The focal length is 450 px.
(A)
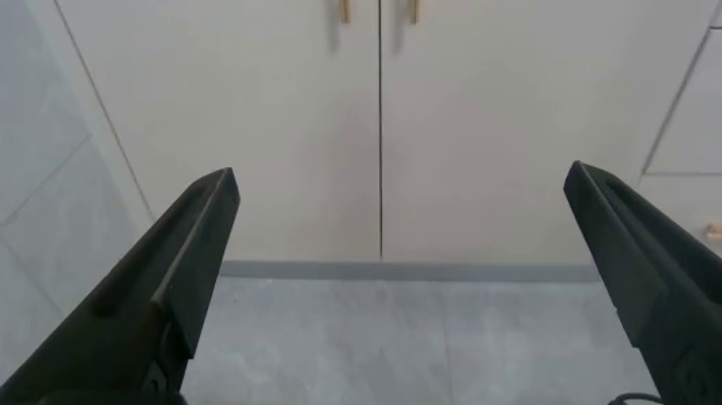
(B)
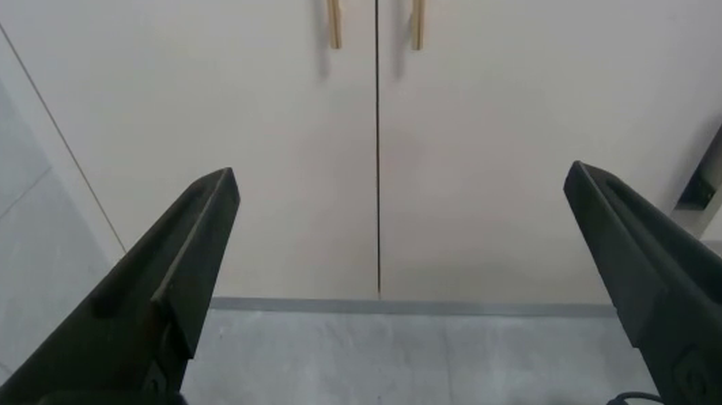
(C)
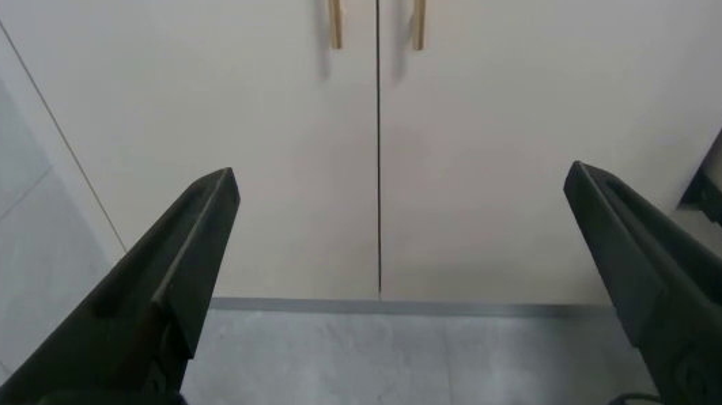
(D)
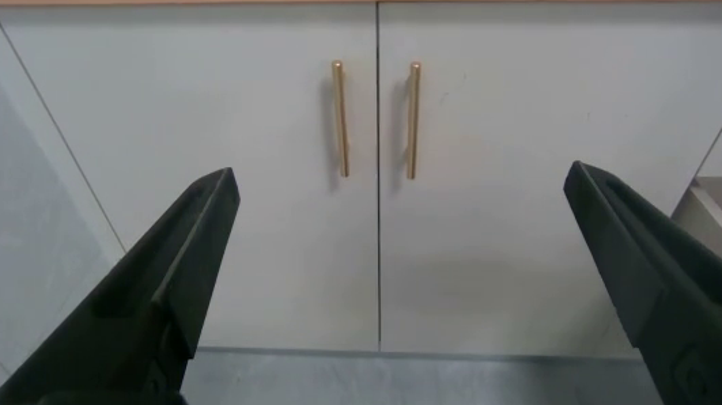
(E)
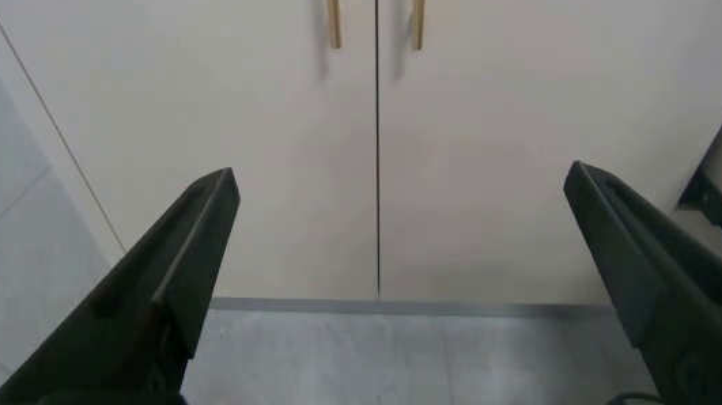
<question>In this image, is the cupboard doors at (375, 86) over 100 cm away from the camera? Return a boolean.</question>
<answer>false</answer>
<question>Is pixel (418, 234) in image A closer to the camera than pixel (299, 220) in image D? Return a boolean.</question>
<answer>false</answer>
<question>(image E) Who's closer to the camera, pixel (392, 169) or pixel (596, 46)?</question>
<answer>pixel (596, 46)</answer>
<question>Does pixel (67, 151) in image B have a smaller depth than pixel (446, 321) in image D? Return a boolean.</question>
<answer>true</answer>
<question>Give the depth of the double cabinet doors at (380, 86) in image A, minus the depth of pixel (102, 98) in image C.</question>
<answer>8.1 cm</answer>
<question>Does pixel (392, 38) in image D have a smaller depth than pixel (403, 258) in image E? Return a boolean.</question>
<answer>true</answer>
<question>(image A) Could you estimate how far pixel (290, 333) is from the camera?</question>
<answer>81.0 cm</answer>
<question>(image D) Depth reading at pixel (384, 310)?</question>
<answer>74.4 cm</answer>
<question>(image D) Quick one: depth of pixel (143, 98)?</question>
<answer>49.9 cm</answer>
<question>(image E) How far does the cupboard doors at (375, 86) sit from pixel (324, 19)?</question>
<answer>8.8 cm</answer>
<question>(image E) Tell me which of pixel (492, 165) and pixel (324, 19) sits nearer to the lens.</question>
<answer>pixel (324, 19)</answer>
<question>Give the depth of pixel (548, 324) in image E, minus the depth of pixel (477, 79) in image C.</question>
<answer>31.8 cm</answer>
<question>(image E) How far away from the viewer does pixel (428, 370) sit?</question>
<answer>73.5 cm</answer>
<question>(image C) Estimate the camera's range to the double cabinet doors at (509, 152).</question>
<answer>52.6 cm</answer>
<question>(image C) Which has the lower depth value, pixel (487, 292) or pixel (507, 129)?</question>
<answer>pixel (507, 129)</answer>
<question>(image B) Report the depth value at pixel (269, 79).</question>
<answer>47.8 cm</answer>
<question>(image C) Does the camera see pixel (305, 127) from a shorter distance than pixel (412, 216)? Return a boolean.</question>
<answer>true</answer>
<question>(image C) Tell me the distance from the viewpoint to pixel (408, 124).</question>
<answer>50.8 cm</answer>
